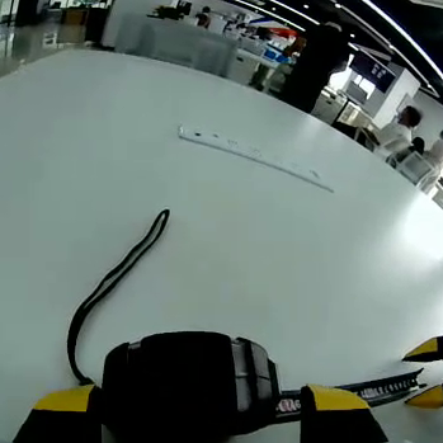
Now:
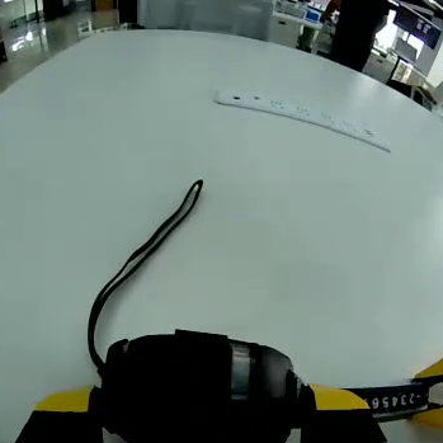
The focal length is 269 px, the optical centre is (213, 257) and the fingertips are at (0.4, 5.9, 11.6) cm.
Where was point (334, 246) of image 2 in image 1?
[285, 275]
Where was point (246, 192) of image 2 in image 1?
[207, 224]
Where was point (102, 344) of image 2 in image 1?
[81, 357]
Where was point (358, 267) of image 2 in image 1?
[307, 292]
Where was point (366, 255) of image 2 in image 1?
[313, 282]
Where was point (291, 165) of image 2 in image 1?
[245, 201]
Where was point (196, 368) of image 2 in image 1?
[198, 363]
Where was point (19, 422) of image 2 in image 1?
[5, 427]
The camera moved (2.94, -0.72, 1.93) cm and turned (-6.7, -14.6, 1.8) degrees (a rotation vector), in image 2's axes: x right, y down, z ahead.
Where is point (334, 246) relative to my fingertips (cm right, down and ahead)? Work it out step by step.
Same point in image 1: (285, 275)
Lens distortion: too large to triangulate
Depth by eye ≈ 22.1 cm
Right of the camera ≈ 10.8 cm
Down from the camera ≈ -1.0 cm
Offset = (right, down, depth) - fingertips = (10.8, -1.0, 22.1) - (0.4, 5.9, 11.6) = (10.4, -6.9, 10.5) cm
If I closed now, would that point be between the fingertips? no
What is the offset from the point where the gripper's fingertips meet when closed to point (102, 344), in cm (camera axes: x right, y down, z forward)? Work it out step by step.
Same point in image 1: (81, 357)
Lens distortion: too large to triangulate
Depth by eye ≈ 16.1 cm
Right of the camera ≈ -7.3 cm
Down from the camera ≈ 5.7 cm
Offset = (right, down, depth) - fingertips = (-7.3, 5.7, 16.1) - (0.4, 5.9, 11.6) = (-7.7, -0.2, 4.5) cm
If I closed now, would that point be between the fingertips? no
